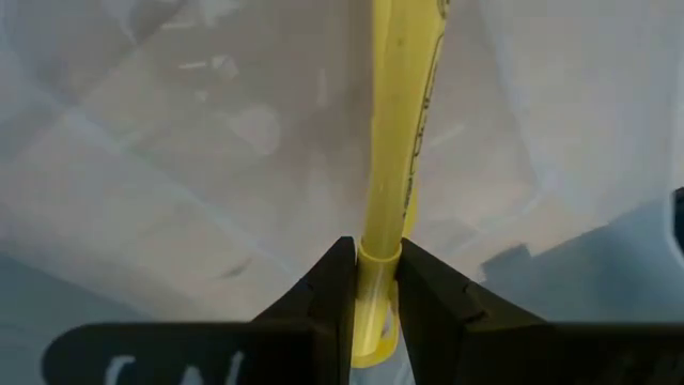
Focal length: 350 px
Q1. Straight-line distance, the point at column 90, row 298 to the yellow marker located at column 398, row 160? Round it. Don't use digits.
A1. seventeen centimetres

Q2. Is it the case that the point at column 90, row 298 lies farther from the camera than the yellow marker located at column 398, row 160? (Y/N)
A2. Y

Q3. I want to know how far the point at column 56, row 81 is from the camera. Round it. Don't use digits.
A3. ten centimetres

Q4. Where along the depth axis is the point at column 430, row 44, counting from the camera? Round it. Don't use digits.
A4. seven centimetres

Q5. For this image, determine the depth of the point at column 20, row 49. Round it. Don't use digits.
A5. nine centimetres

